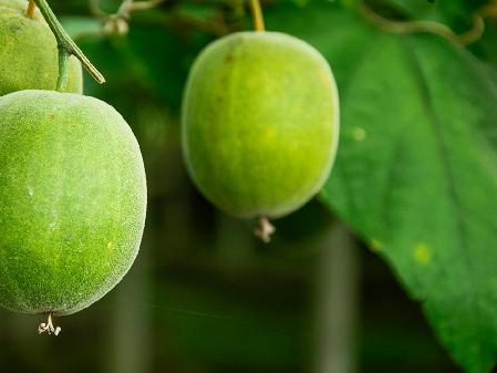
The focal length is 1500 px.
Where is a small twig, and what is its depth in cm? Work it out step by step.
Pixel: (62, 70)
Opposite edges: (61, 91), (63, 48)
Span in the image = sqrt((63 - 61)^2 + (91 - 48)^2) = 43 px
Actual span ≈ 1.3 cm
Distance = focal length * actual span / span in the image = 1500 * 1.3 / 43 = 45.3 cm
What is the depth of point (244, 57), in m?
0.586
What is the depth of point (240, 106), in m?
0.577
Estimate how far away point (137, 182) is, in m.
0.446
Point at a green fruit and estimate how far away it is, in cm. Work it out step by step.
Pixel: (48, 201)
Opposite edges: (41, 312), (52, 93)
Span in the image = sqrt((52 - 41)^2 + (312 - 93)^2) = 219 px
Actual span ≈ 6.4 cm
Distance = focal length * actual span / span in the image = 1500 * 6.4 / 219 = 43.8 cm
